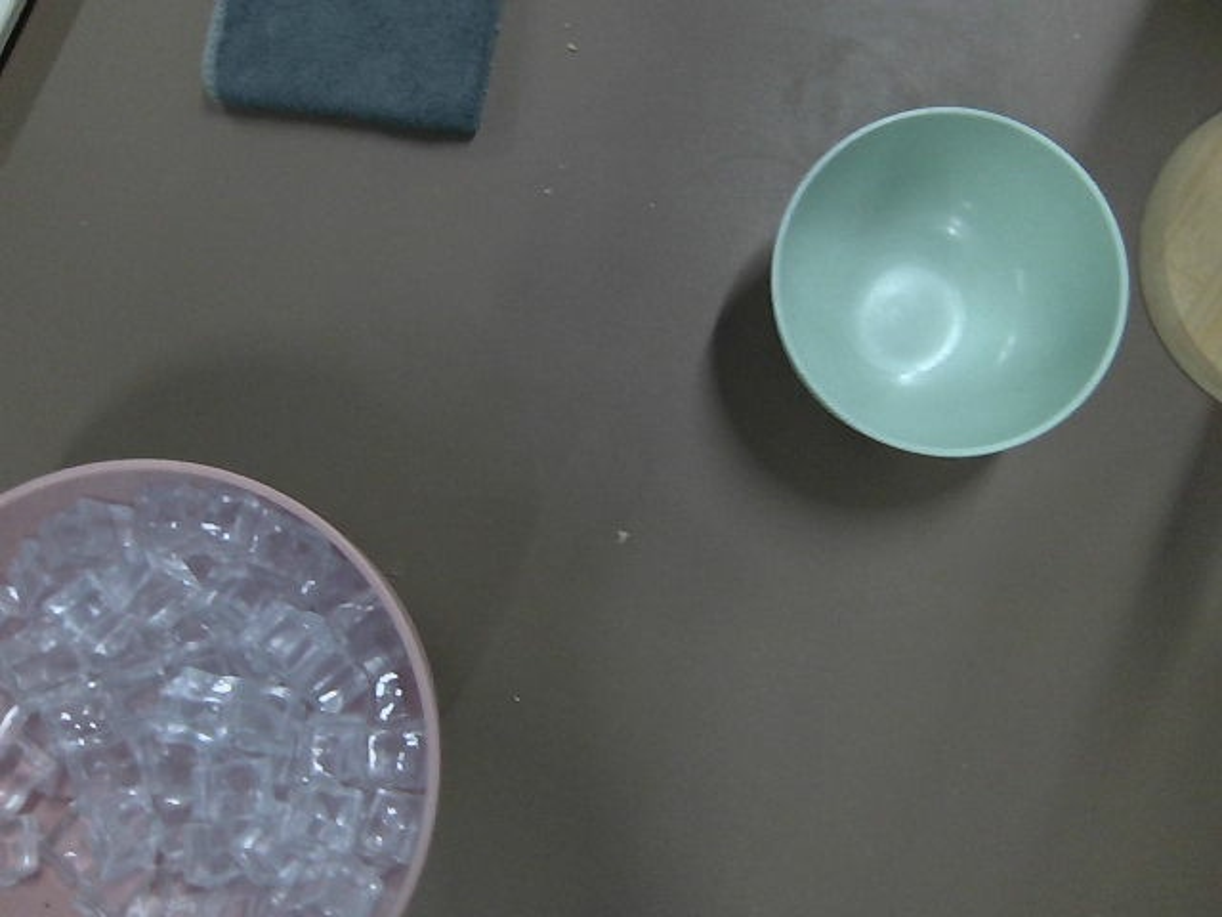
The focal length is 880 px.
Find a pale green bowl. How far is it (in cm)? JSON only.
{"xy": [951, 266], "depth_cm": 37.8}
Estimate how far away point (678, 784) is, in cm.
37.3
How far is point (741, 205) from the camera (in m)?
0.392
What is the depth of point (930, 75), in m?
0.396
